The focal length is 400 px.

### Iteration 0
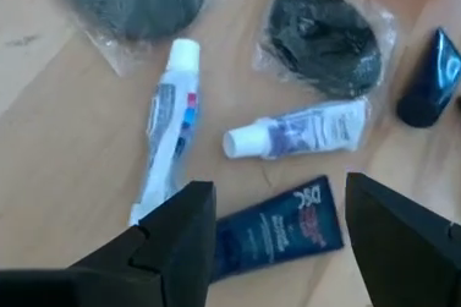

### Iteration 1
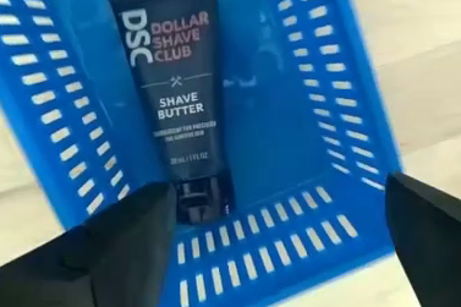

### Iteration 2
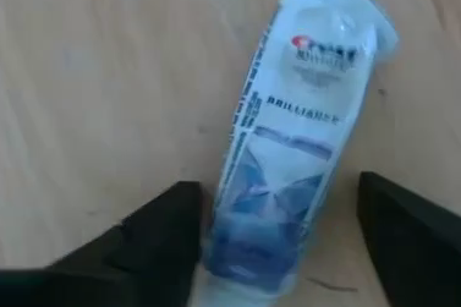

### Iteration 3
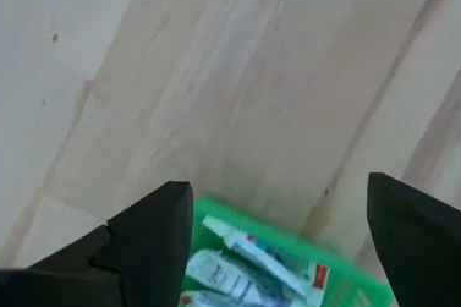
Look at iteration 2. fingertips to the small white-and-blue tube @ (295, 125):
28 millimetres
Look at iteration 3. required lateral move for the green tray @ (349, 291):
right
